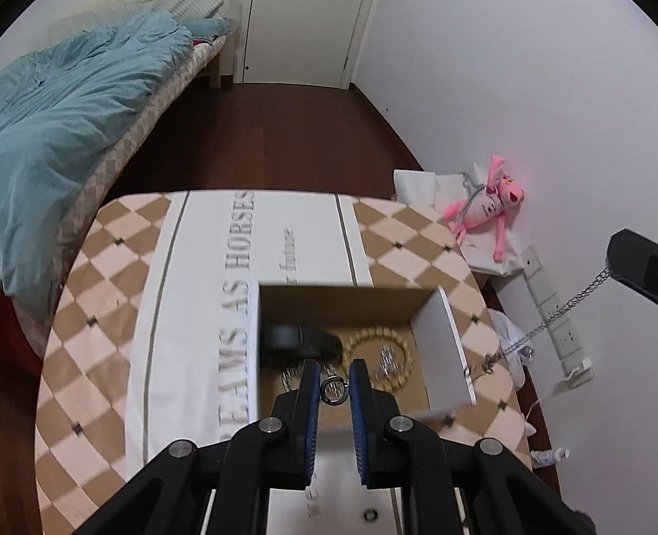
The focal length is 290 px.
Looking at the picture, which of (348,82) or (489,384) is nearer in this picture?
(489,384)

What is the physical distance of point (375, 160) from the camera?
1455 mm

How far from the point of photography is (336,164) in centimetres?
135.0

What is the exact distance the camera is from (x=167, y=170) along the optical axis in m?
1.116

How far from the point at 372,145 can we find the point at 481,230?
92.1 centimetres

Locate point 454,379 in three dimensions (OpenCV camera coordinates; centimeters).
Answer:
(11.5, 10.1, 23.7)

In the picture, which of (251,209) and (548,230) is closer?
(251,209)

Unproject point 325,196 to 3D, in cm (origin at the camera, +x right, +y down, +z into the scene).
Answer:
(-0.6, -11.0, 44.5)

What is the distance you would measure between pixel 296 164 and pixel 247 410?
121.5 centimetres

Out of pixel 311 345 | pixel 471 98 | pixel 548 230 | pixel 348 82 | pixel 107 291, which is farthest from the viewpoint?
pixel 348 82

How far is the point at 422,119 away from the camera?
1.274 m

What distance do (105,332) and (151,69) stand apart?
2.399ft

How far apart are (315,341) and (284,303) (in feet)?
0.156

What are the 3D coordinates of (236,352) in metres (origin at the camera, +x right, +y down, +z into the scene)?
(-0.092, 0.083, 0.270)

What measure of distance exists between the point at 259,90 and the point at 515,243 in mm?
1987

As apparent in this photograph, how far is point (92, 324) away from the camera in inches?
9.66

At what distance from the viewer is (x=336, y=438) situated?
23.6cm

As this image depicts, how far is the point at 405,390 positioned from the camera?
27.5cm

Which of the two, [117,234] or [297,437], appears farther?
[117,234]

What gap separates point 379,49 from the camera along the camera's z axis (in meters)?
1.598

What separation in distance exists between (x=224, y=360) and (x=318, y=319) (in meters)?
0.104

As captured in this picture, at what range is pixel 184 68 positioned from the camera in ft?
2.810

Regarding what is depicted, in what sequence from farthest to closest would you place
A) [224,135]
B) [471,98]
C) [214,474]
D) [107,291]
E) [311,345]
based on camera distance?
[224,135] > [471,98] > [107,291] > [311,345] > [214,474]
